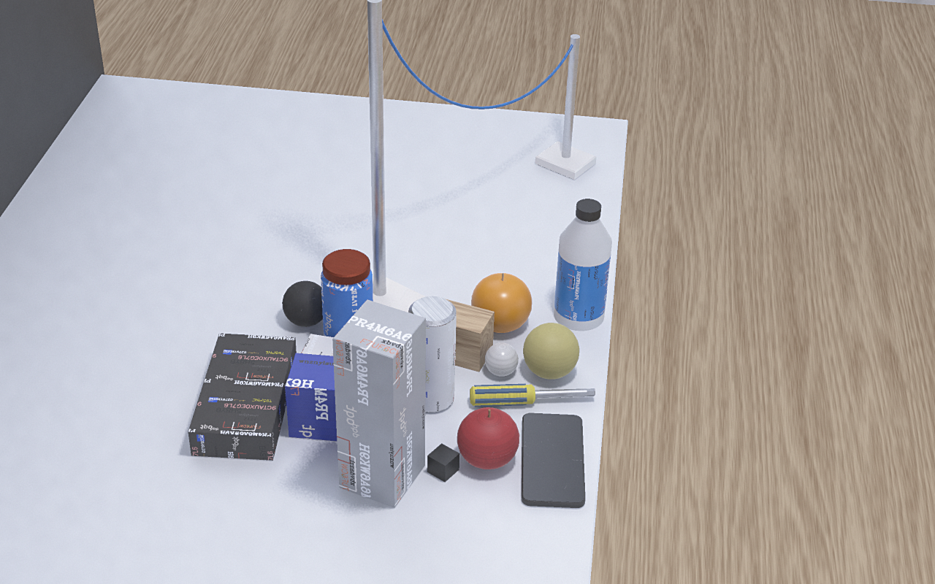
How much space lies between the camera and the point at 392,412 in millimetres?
1408

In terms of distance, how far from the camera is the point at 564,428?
1584 millimetres

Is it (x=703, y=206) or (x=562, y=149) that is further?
(x=703, y=206)

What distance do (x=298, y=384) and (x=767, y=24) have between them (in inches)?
125.38

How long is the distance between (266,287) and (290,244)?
0.097 m

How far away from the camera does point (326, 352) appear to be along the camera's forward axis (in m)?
1.653

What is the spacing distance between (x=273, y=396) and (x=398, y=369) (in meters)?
0.241

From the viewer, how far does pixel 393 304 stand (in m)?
1.747

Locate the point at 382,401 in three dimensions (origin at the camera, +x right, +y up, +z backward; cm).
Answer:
(-8.5, -10.9, -140.5)

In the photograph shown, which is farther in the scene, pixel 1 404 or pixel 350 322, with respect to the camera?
pixel 1 404

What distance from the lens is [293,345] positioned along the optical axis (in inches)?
64.75

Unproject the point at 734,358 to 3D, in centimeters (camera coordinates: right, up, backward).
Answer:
(58.3, -14.6, -306.5)

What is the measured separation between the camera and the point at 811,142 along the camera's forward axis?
12.471ft

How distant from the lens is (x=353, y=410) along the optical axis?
1.433 metres

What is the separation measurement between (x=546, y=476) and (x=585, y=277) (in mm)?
279

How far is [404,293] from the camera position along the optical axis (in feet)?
5.796

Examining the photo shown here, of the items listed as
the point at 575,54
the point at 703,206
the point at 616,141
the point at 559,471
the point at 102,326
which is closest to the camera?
the point at 559,471
